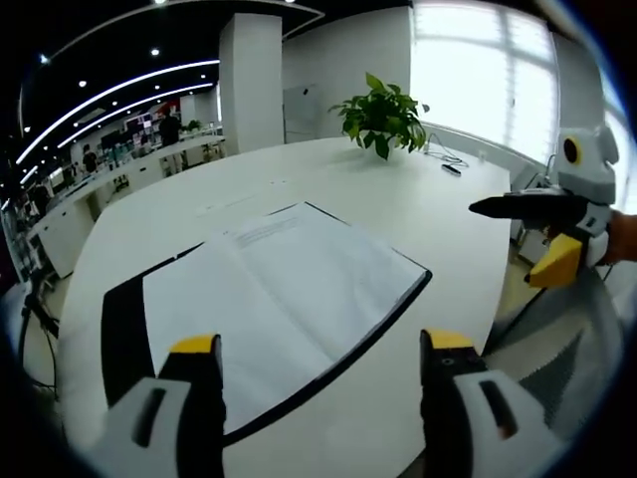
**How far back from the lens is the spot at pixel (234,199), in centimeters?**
50.2

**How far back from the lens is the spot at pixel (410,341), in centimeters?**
19.8

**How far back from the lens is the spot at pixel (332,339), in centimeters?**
19.6

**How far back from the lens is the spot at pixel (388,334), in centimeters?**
20.8

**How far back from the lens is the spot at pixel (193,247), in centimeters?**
33.8

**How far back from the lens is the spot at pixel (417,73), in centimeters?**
161.2

